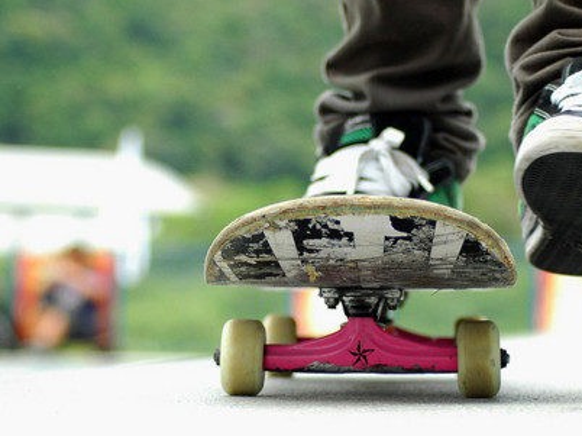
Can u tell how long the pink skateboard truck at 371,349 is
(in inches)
7.7 in
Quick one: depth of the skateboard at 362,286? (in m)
1.311 m
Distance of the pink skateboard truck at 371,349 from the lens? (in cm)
128.6 cm
